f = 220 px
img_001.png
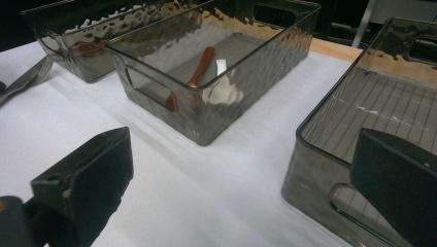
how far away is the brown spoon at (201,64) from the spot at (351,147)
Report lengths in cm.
22.4 centimeters

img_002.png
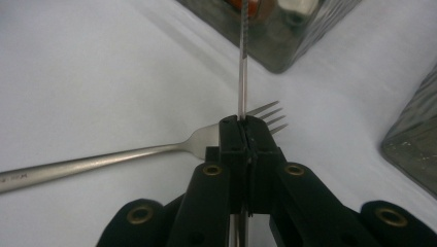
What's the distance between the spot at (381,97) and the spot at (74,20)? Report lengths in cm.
26.2 centimeters

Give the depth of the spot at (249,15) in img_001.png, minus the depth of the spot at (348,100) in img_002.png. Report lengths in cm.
22.6 centimeters

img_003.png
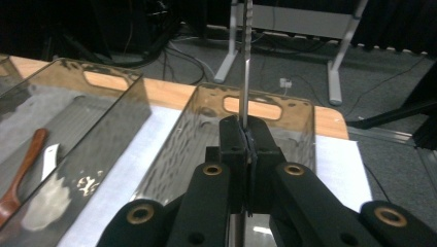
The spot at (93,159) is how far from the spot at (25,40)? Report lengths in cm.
143.6 centimeters

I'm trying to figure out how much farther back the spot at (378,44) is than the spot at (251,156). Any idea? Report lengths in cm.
173.3 centimeters

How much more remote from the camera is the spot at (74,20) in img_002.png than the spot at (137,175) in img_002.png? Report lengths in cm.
5.1 centimeters

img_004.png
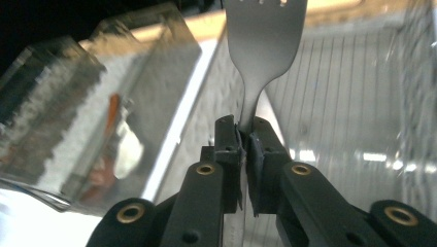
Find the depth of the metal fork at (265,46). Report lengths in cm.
8.2 centimeters

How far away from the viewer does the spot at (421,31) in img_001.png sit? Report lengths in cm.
26.7 centimeters

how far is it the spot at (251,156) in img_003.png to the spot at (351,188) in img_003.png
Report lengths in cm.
26.5 centimeters

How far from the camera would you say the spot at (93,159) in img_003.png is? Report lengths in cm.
25.8 centimeters

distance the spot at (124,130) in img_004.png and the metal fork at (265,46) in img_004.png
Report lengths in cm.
18.6 centimeters

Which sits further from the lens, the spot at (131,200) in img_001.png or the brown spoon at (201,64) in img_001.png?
the brown spoon at (201,64) in img_001.png

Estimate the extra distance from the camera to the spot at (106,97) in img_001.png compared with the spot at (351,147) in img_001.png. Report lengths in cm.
8.4 centimeters

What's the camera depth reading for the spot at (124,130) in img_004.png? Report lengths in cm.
22.6 centimeters

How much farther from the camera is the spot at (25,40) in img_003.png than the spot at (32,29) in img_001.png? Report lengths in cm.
88.0 centimeters

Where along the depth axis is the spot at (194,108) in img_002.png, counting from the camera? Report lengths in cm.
16.0 centimeters

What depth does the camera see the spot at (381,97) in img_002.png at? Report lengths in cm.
17.7 centimeters

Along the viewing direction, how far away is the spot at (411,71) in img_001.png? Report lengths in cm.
29.3 centimeters

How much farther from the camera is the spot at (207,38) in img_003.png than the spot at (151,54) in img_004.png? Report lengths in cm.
165.3 centimeters

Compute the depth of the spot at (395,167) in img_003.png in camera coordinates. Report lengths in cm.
105.6 centimeters

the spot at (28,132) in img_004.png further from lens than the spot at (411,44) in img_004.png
yep

